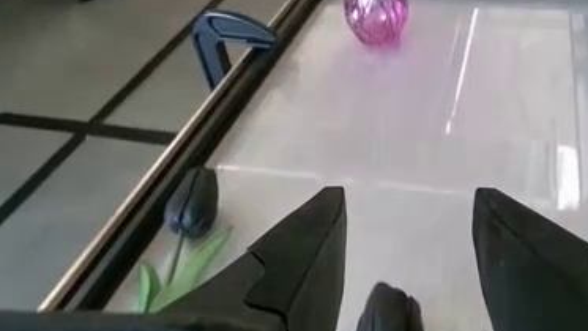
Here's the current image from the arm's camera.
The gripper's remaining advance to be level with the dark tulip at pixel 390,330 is 10 cm.
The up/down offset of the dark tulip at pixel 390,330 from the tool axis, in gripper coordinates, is 12 cm down.
